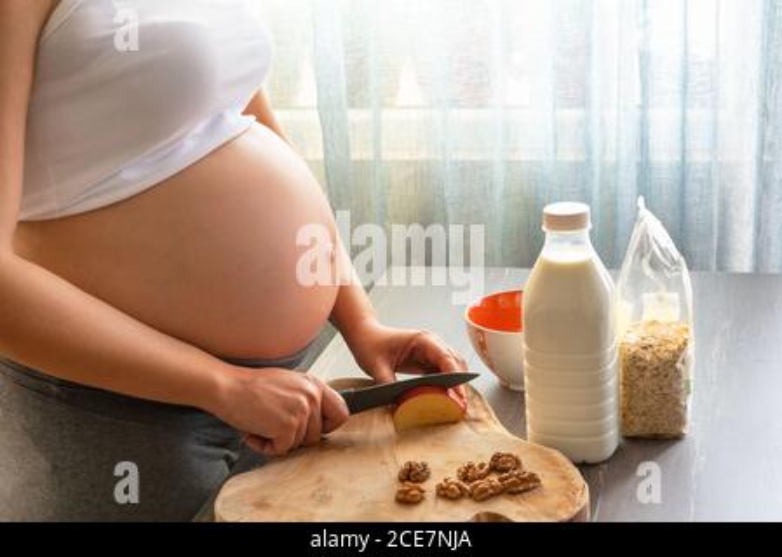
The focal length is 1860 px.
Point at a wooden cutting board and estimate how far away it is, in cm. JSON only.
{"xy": [378, 463], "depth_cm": 158.1}
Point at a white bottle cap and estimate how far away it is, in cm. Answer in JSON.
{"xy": [566, 216], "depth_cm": 157.4}
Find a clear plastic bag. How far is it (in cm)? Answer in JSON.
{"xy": [655, 333], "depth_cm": 166.2}
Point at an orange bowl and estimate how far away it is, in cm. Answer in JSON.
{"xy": [498, 335], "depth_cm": 175.7}
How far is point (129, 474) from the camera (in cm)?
163.5
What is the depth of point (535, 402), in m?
1.64
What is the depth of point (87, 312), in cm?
157.4
